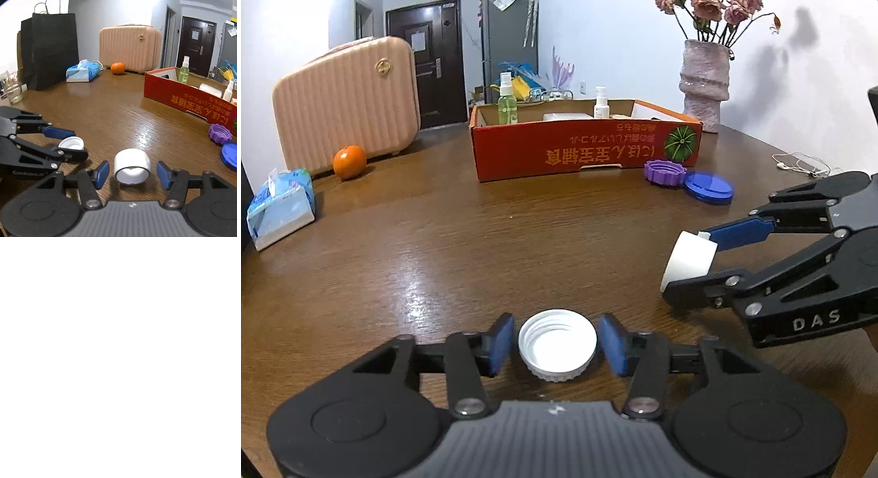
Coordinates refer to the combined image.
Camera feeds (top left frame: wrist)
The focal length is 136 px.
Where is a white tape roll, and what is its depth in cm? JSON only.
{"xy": [132, 166], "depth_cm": 12.3}
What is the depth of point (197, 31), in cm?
314.1
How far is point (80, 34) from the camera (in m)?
2.997
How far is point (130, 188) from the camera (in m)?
0.158
